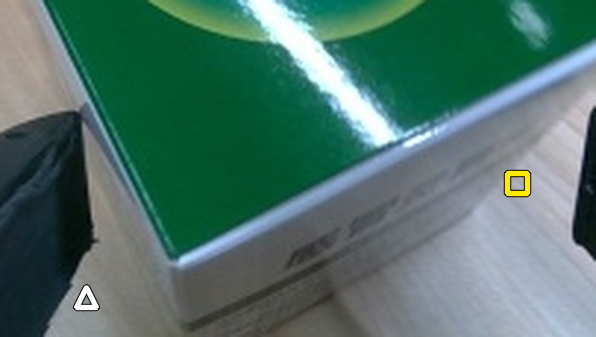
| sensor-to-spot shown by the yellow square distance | 16.0 centimeters |
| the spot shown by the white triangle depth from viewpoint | 13.7 centimeters |
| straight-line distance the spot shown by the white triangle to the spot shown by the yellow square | 10.4 centimeters |
